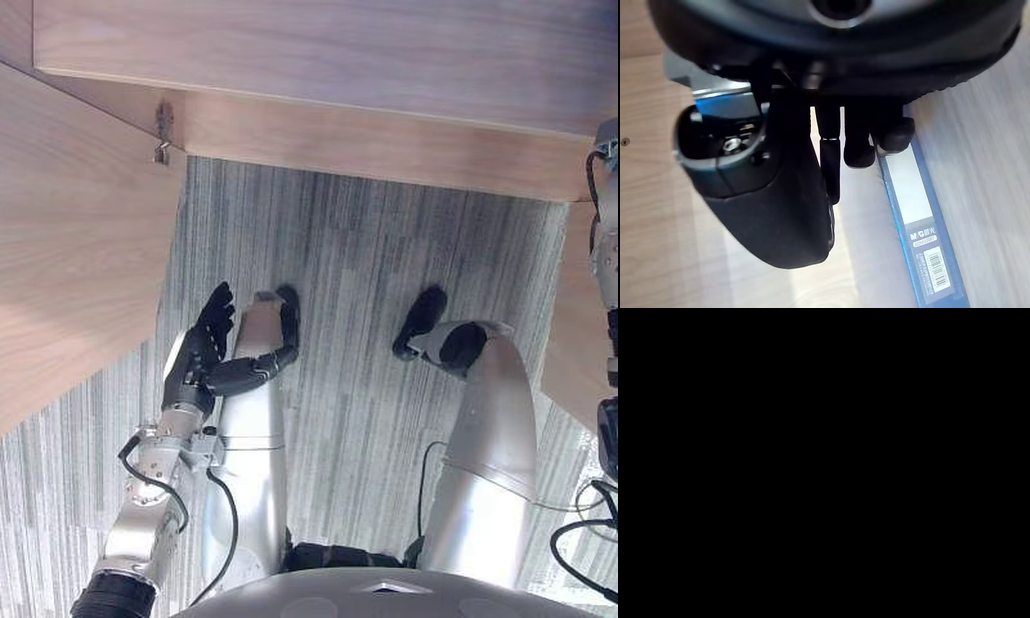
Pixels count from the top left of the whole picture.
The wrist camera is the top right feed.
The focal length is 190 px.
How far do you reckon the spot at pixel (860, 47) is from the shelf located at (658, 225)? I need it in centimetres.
~34.9 centimetres
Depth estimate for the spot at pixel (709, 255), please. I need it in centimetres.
~26.1 centimetres
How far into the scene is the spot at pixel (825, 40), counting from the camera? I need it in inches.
~1.5 inches
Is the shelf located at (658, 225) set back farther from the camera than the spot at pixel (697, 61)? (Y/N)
Y
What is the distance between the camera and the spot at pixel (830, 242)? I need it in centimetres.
~8.9 centimetres
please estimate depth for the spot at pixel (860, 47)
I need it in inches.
~1.6 inches
